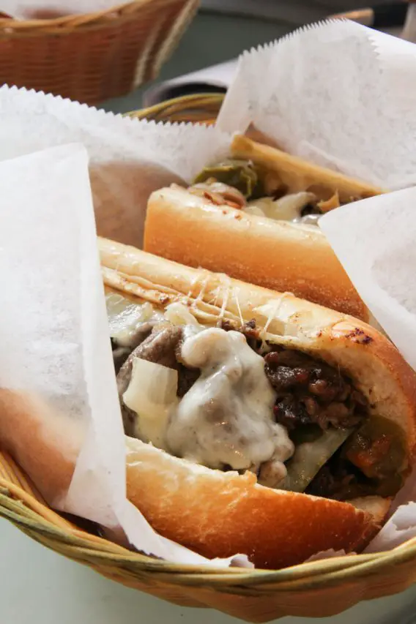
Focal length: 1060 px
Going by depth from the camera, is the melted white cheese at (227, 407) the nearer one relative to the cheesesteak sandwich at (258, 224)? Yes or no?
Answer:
yes
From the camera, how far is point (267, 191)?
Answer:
Maybe 55.2 cm.
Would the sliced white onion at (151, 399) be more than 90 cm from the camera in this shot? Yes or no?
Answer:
no
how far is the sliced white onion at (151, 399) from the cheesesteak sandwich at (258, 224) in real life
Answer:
Around 12.3 cm.
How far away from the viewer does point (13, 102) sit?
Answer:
47.5 cm from the camera.
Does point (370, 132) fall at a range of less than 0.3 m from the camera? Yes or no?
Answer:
no
